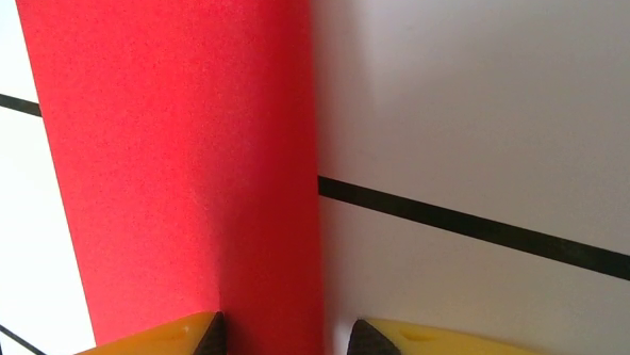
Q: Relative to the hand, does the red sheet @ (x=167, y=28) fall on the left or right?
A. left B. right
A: A
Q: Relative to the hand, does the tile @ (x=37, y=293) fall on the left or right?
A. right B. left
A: B
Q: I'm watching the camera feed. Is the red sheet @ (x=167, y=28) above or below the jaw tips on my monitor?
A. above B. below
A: A
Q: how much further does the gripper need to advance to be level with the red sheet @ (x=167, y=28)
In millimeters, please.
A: 12 mm.
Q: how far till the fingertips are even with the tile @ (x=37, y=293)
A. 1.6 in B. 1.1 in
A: A
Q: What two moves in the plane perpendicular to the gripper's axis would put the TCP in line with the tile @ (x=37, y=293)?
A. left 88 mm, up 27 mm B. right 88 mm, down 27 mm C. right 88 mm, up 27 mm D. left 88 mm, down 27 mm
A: D
